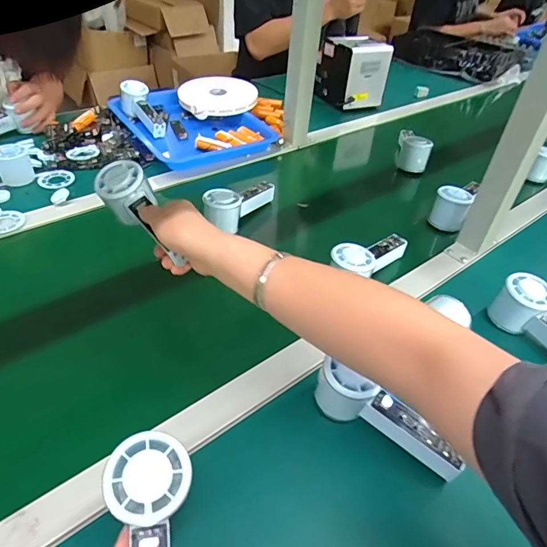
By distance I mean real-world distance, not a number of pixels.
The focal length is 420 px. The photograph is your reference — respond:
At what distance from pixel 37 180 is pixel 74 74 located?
6.569 feet

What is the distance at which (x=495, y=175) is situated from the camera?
0.571 metres

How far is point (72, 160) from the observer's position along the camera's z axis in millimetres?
766

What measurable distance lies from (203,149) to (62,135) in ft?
0.874

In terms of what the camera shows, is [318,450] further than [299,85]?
No

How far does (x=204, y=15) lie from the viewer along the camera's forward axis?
7.663 feet

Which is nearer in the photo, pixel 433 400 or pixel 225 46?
pixel 433 400

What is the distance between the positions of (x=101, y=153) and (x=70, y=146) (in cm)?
6.3

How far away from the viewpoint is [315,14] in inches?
28.58

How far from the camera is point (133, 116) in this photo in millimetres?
898

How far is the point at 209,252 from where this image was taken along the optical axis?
15.50 inches

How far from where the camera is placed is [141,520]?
277mm

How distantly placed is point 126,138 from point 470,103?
1.106 m

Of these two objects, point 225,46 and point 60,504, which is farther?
point 225,46

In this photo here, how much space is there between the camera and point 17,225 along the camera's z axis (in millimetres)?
634

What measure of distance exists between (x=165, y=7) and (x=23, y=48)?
176.5cm

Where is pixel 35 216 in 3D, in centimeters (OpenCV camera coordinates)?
(-36.8, -8.8, 65.1)

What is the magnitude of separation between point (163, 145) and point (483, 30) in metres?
1.331

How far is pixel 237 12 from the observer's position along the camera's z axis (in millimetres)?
1215

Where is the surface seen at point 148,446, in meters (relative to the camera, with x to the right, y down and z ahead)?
(-0.089, 0.123, 0.299)

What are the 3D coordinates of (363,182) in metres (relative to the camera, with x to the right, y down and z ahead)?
(0.203, -0.206, 0.948)

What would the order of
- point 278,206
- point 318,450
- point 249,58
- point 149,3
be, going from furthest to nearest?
point 149,3 → point 249,58 → point 278,206 → point 318,450

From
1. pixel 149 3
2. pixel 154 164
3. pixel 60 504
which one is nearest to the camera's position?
pixel 60 504
